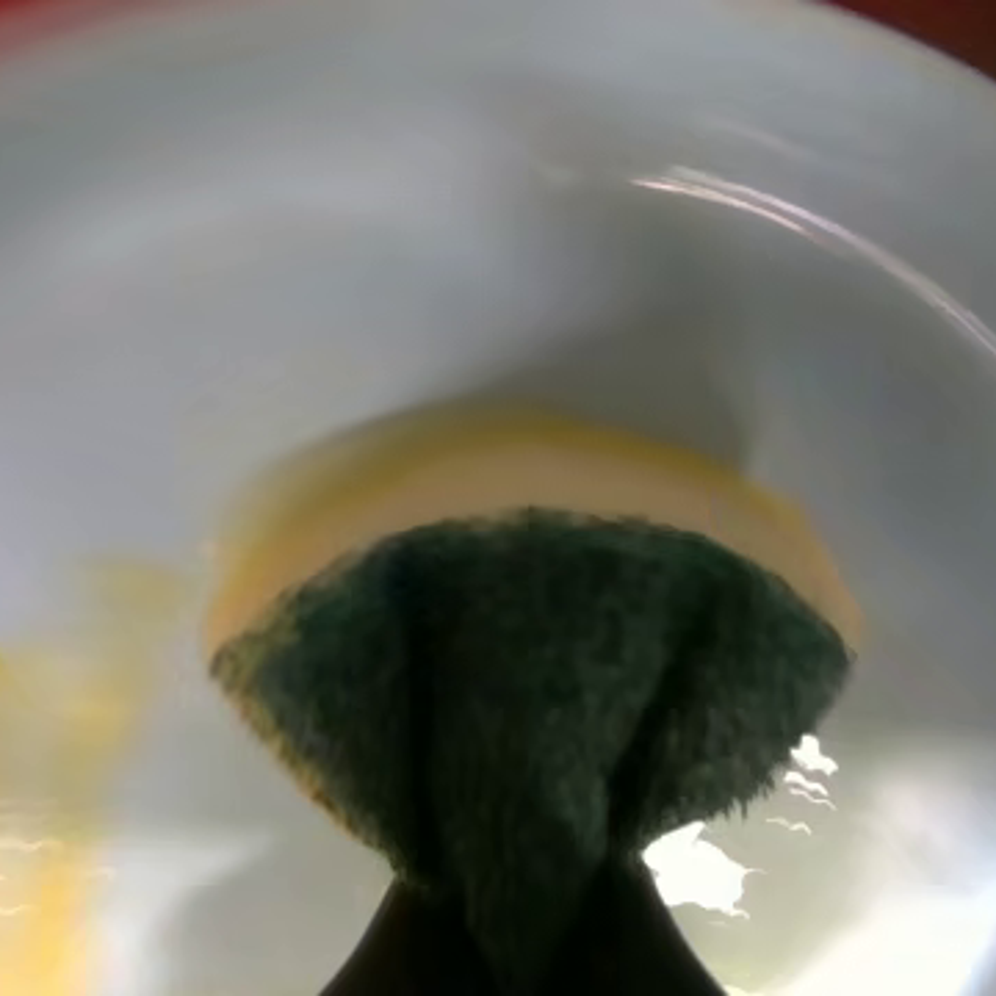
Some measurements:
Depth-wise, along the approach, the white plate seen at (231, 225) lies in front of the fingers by 1 centimeter.
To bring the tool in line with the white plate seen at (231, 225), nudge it left.
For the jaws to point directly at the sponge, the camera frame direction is up.
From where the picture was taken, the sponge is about 8 centimeters away.
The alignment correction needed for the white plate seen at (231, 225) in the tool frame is 3 centimeters to the left and 6 centimeters up.
